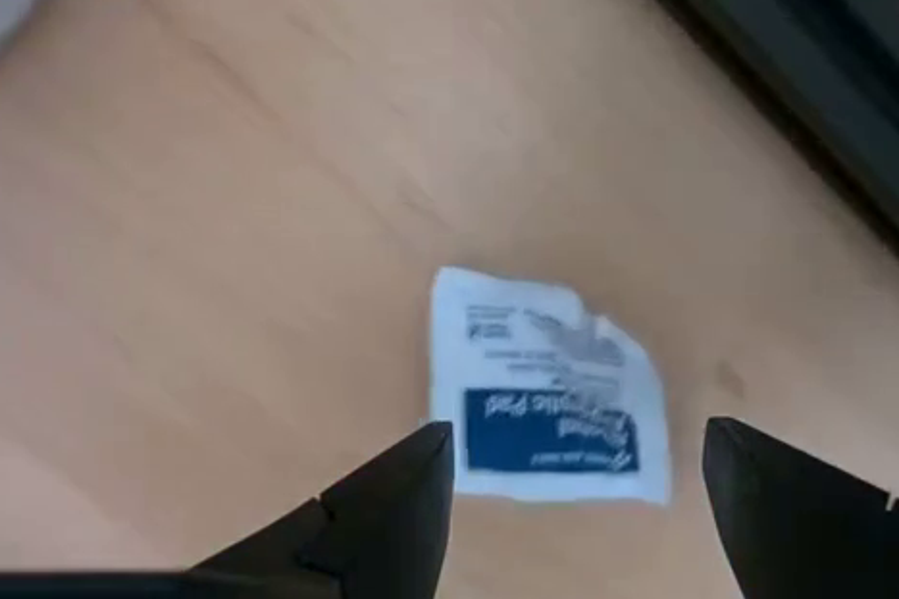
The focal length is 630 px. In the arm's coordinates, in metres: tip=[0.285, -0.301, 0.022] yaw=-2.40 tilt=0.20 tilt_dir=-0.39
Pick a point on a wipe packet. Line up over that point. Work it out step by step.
Wipe packet: at (545, 391)
Spot straight below the gripper: (576, 418)
Offset right in the image ≈ -0.006 m
Offset up in the image ≈ 0.005 m
Image right, in the arm's axes = (cos(yaw), sin(yaw)) = (cos(-2.40), sin(-2.40)) = (-0.737, -0.675)
Image up, in the arm's axes = (-sin(yaw), cos(yaw)) = (0.675, -0.737)
Move = offset right × image right + offset up × image up = -0.006 × (-0.737, -0.675) + 0.005 × (0.675, -0.737) = (0.008, 0.000) m
Target = tip + move = (0.285, -0.301) + (0.008, 0.000) = (0.293, -0.301) m
Length of the move = √(0.008² + 0.000²) = 0.008 m
Lined up before the move (within 0.02 m)? 0.008 < 0.02, so yes
